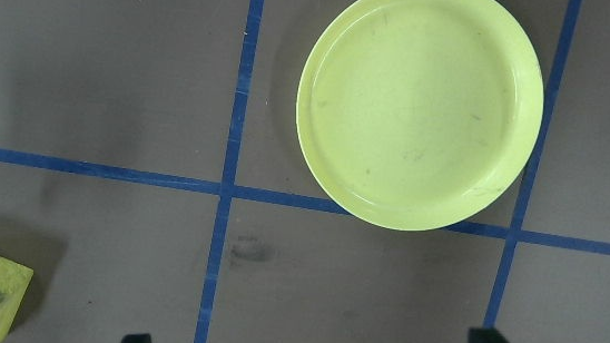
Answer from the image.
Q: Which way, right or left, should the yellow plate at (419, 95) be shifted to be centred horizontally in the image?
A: left
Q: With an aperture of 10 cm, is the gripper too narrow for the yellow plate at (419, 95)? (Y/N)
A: Y
